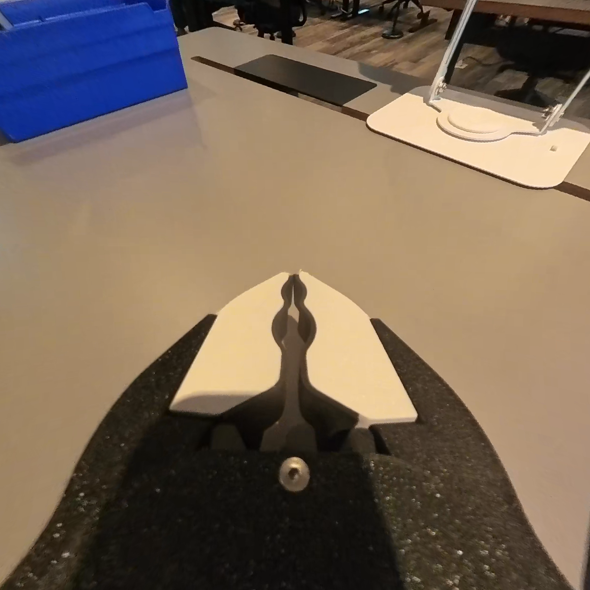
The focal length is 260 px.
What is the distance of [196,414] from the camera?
0.063 m

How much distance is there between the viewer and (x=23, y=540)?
0.131m

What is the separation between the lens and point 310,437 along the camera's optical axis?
151mm

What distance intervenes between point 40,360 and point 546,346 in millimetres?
344

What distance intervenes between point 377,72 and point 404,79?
5.1 centimetres

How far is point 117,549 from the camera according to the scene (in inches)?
1.58

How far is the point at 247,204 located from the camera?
0.868ft

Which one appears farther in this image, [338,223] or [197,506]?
[338,223]

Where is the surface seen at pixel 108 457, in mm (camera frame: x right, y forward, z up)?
(-39, 55, -33)

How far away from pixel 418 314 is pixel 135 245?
248 mm

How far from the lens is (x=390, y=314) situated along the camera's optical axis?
192 mm

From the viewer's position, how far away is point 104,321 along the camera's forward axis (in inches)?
7.75

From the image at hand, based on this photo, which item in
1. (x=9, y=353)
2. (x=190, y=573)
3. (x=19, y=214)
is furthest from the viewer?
(x=19, y=214)

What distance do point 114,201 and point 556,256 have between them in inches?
16.35

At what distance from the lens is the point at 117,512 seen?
0.144 feet

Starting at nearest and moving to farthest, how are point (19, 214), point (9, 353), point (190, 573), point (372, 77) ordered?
1. point (190, 573)
2. point (9, 353)
3. point (19, 214)
4. point (372, 77)

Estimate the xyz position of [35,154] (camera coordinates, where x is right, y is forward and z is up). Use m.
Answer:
(-0.338, 0.334, 0.184)

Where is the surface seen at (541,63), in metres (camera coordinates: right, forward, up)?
(1.158, 1.225, 1.096)

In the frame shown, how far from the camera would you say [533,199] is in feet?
0.830

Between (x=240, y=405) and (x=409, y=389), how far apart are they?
0.044m

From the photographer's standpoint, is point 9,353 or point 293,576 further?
point 9,353

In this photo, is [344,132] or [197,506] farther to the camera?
[344,132]

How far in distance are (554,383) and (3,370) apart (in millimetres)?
359
